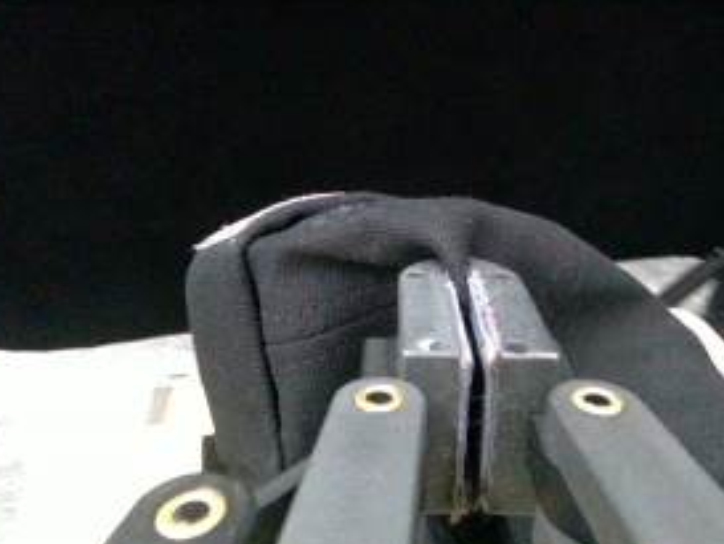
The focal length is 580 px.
whether the spot at pixel (428, 359) is farther from the viewer than the spot at pixel (218, 49)
True or false?
False
whether the spot at pixel (648, 258) is farther from the viewer than the spot at pixel (1, 46)
True or false?
True
please estimate depth for the spot at pixel (287, 115)
Tell me briefly.
Around 99.4 cm.
Camera distance of the spot at pixel (635, 152)? Tell me briefly.
Approximately 112.5 cm.
Need depth of the spot at pixel (253, 200) from the camera. Tell me briefly.
The spot at pixel (253, 200) sits about 109.3 cm away.
Using depth, how far is the spot at pixel (1, 46) from the spot at pixel (287, 115)? Tell me briefly.
Roughly 43.2 cm in a straight line.
Can you estimate how far the spot at pixel (635, 152) is from the spot at pixel (648, 258)? Tell me briefly.
Roughly 30.4 cm in a straight line.
